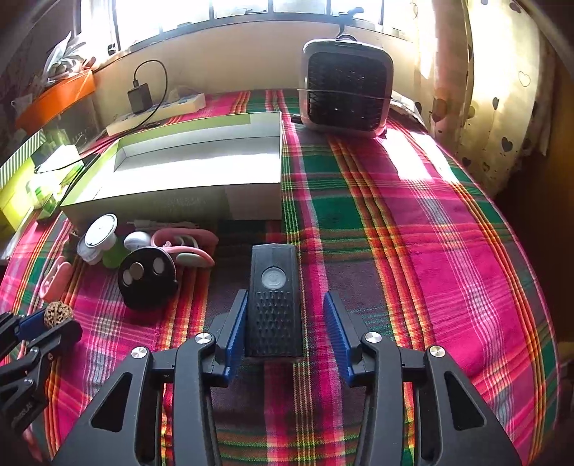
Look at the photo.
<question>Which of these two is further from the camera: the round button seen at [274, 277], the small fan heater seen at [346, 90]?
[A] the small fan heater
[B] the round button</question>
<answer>[A]</answer>
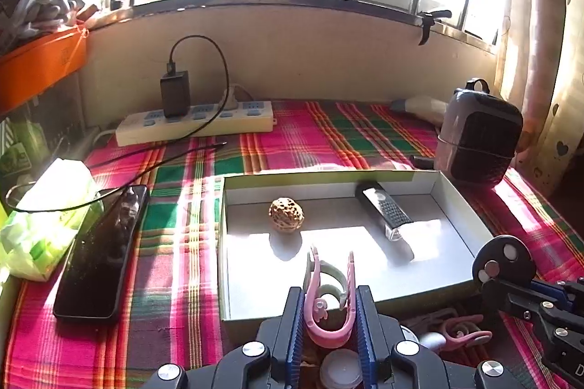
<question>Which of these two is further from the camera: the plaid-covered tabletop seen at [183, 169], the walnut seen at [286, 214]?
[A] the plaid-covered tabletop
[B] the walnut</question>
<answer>[A]</answer>
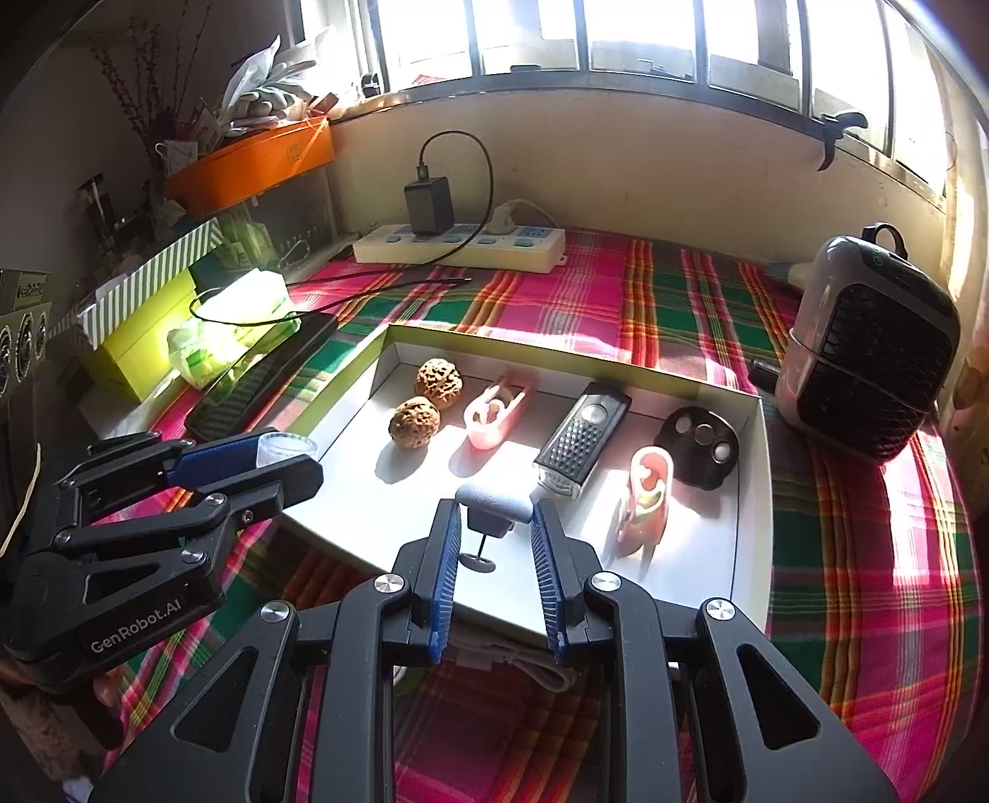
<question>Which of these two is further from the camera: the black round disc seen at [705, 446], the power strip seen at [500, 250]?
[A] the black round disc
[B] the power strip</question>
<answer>[B]</answer>
